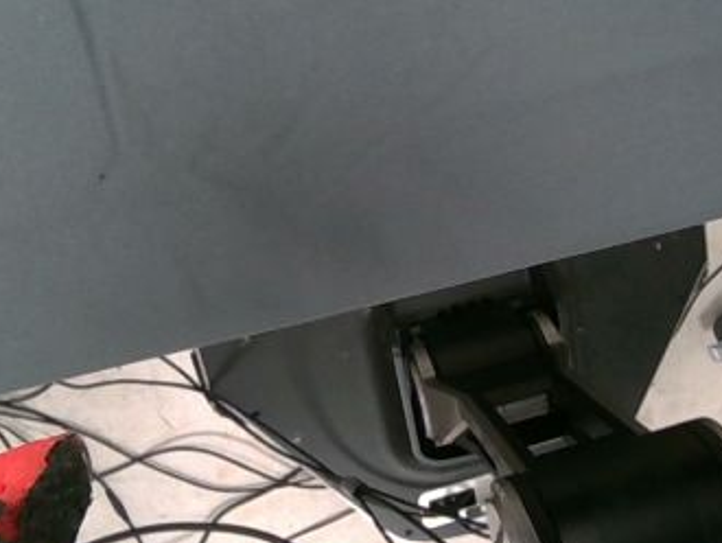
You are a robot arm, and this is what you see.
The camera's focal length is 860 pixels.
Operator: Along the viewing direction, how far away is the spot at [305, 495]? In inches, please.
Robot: 57.0 in
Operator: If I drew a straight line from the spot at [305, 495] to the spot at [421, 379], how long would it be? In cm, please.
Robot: 57.8 cm
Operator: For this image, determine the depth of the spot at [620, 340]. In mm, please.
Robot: 1061 mm
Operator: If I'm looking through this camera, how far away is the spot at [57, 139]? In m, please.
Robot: 0.262 m
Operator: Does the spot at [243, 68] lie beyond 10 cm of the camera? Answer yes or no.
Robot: yes
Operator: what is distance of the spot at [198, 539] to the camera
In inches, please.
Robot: 57.7 in
